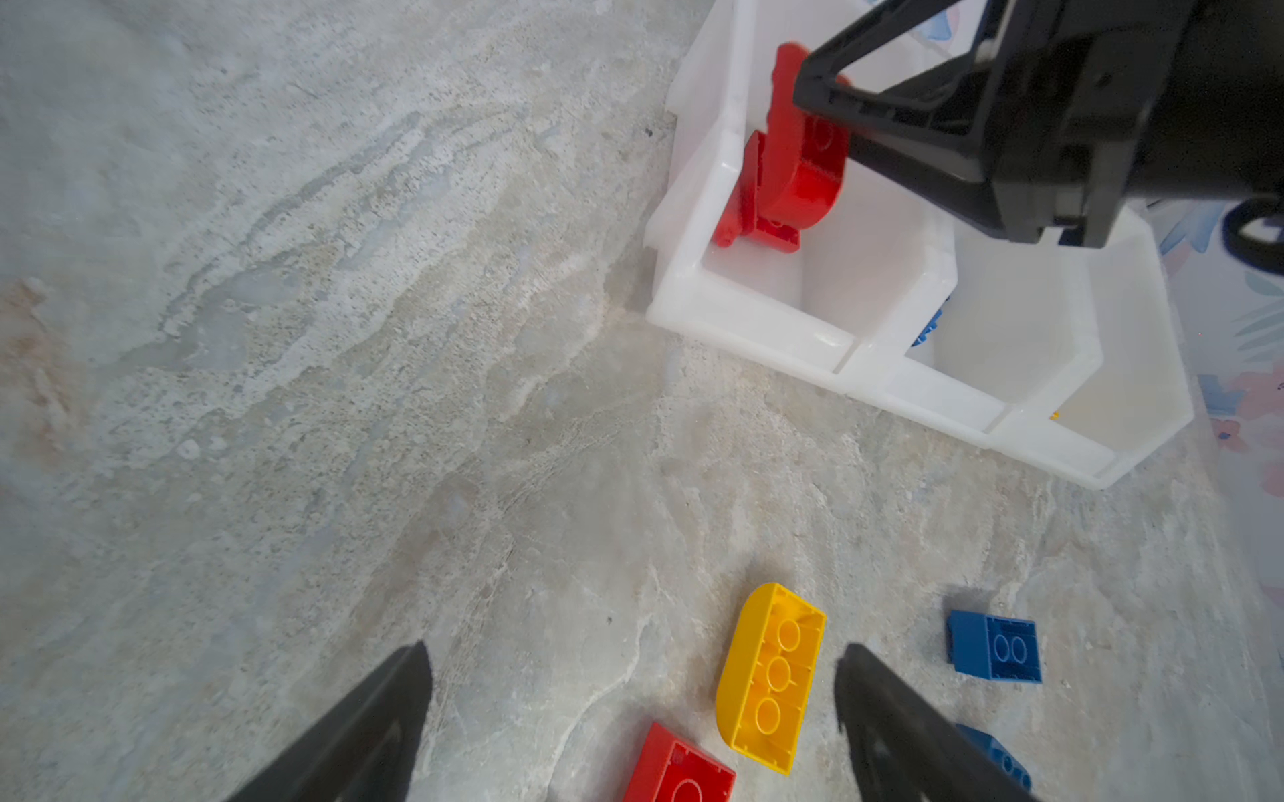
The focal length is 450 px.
> For my lab report, what is the width of the yellow oblong brick in inches? Return JSON.
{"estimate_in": 1.6}
